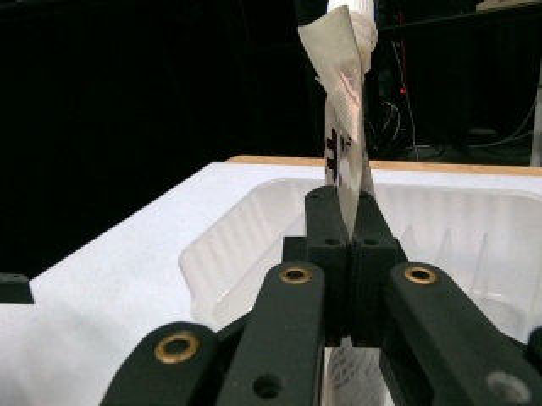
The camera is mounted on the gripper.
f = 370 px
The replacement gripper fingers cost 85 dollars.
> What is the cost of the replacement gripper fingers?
85 dollars.
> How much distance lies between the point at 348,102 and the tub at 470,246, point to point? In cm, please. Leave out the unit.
21.3
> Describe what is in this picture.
A black gripper with brass-coloured rings at its joints holds a thin, whitish item with printing on it over a translucent plastic tray on a white table, with a dark background behind.
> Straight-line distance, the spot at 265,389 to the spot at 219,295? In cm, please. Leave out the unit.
25.3
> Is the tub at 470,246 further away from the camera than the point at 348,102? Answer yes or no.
Yes
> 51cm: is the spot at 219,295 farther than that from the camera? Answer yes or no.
No
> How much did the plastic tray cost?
The photo doesn't show what the tray cost, so I can't tell.
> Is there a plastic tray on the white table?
Yes, a plastic tray is sitting on the white table.
